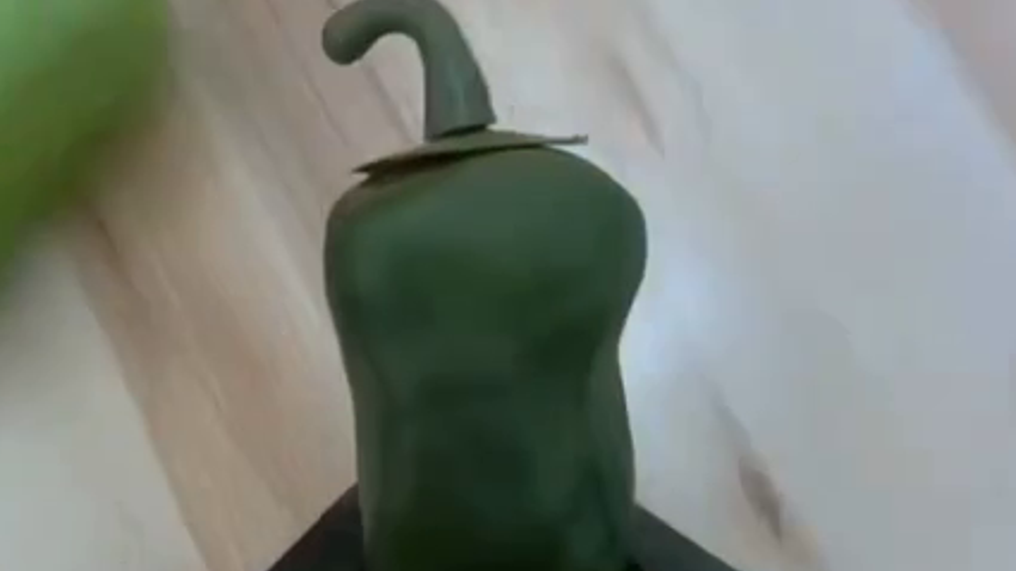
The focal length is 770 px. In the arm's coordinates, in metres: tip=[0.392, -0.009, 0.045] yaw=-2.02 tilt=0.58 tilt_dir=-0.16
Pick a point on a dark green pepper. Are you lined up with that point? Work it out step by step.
Dark green pepper: at (484, 230)
Where the gripper would land: (482, 518)
Error right in the image ≈ 0.004 m
Error up in the image ≈ 0.026 m
Image right, in the arm's axes = (cos(yaw), sin(yaw)) = (cos(-2.02), sin(-2.02)) = (-0.434, -0.901)
Image up, in the arm's axes = (-sin(yaw), cos(yaw)) = (0.901, -0.434)
Move = error right × image right + error up × image up = 0.004 × (-0.434, -0.901) + 0.026 × (0.901, -0.434) = (0.022, -0.015) m
Target = tip + move = (0.392, -0.009) + (0.022, -0.015) = (0.414, -0.024) m
Length of the move = √(0.022² + (-0.015)²) = 0.027 m
Lined up (within 0.02 m)? 0.027 ≥ 0.02, so no
